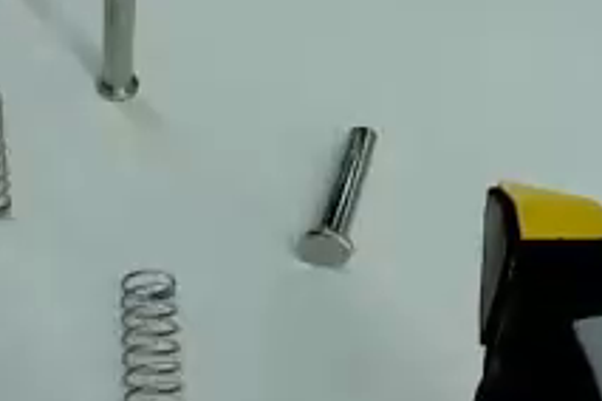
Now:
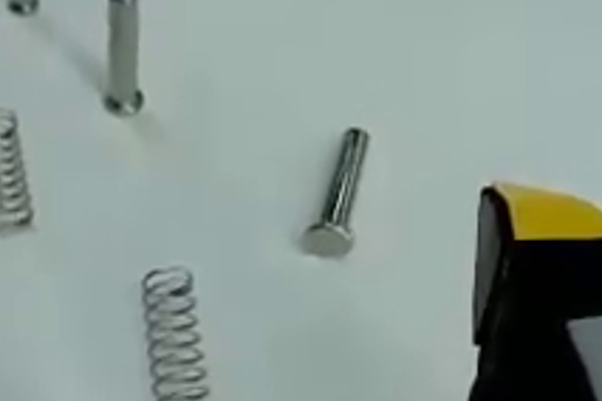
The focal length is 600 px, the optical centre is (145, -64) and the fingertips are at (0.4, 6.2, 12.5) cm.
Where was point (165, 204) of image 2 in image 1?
[152, 197]
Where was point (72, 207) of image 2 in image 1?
[53, 196]
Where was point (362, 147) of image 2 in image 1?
[368, 147]
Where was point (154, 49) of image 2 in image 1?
[150, 36]
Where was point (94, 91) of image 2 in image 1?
[87, 74]
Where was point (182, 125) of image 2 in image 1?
[178, 114]
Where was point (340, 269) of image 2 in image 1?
[338, 277]
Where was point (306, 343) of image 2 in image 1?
[293, 355]
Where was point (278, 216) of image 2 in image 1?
[274, 218]
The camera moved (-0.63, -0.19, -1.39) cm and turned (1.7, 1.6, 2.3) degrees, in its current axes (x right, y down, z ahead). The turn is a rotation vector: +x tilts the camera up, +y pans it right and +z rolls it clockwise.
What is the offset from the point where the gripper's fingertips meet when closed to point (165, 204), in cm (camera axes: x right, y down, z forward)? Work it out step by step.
Match in image 1: (152, 197)
Lens distortion: noticeable, but triangulation still works here
Corrected for the turn = (152, 197) rotated by (-1.7, -1.6, -2.3) degrees = (146, 218)
Parallax in x = 146 - 165 = -19 px
Pixels from centre = 146 - 145 = 1 px
Depth = (focal length * move right - pixels from centre * move ahead) / parallax = (600 * (-0.63) - 1 * (-1.39)) / (-19) = (-378 - (-1.39)) / (-19) = -376.61 / (-19) = 19.8 cm
Right of the camera ≈ 0.7 cm
Down from the camera ≈ 9.5 cm
From the fingertips = (right, down, depth) - fingertips = (0.7, 9.5, 19.8) - (0.4, 6.2, 12.5) = (0.3, 3.3, 7.3) cm
If I closed now, would that point be between the fingertips? no
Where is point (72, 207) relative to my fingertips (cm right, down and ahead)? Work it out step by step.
Match in image 1: (53, 196)
Lens distortion: noticeable, but triangulation still works here
Corrected for the turn = (53, 196) rotated by (-1.7, -1.6, -2.3) degrees = (45, 223)
Parallax in x = 45 - 72 = -27 px
Pixels from centre = 45 - 145 = -100 px
Depth = (focal length * move right - pixels from centre * move ahead) / parallax = (600 * (-0.63) - (-100) * (-1.39)) / (-27) = (-378 - 139) / (-27) = -517 / (-27) = 19.1 cm
Right of the camera ≈ -2.6 cm
Down from the camera ≈ 9.4 cm
From the fingertips = (right, down, depth) - fingertips = (-2.6, 9.4, 19.1) - (0.4, 6.2, 12.5) = (-3.0, 3.2, 6.6) cm
If I closed now, would that point be between the fingertips? no
